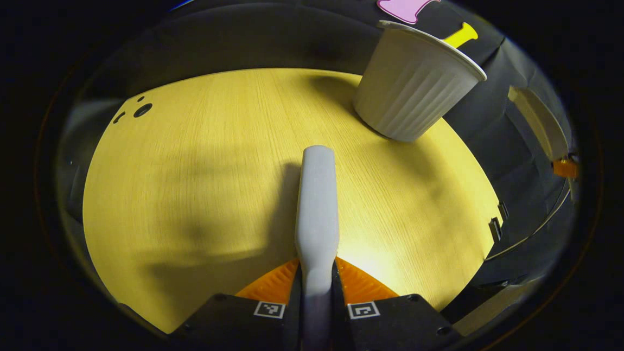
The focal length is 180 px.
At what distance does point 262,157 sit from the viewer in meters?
0.206

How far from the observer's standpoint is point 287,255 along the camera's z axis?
0.154 m

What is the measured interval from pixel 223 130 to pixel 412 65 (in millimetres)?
276

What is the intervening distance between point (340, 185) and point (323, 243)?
10.6cm

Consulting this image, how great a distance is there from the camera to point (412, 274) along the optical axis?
0.165 m

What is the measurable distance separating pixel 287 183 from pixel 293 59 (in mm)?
353

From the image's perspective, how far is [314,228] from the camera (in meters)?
0.125

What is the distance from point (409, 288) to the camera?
153 millimetres

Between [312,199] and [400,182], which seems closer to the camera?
[312,199]

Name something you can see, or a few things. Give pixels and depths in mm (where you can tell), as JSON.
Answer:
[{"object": "bin", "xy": [413, 85], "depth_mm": 178}, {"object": "small grey broom", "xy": [317, 199], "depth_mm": 139}, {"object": "raised dustpan", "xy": [538, 120]}, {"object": "yellow desktop", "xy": [188, 172], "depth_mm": 172}]

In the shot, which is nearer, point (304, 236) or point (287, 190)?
point (304, 236)

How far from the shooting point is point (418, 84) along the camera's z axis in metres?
0.171

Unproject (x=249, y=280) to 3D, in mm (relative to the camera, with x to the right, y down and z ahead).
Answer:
(-61, 115, 131)

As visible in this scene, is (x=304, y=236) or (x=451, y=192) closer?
(x=304, y=236)

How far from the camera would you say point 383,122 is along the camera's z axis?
26.2 cm

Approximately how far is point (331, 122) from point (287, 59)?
0.797 feet

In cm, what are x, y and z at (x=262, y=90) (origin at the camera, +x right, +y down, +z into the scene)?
(-9.2, -17.6, 27.4)

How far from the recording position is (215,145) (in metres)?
0.199
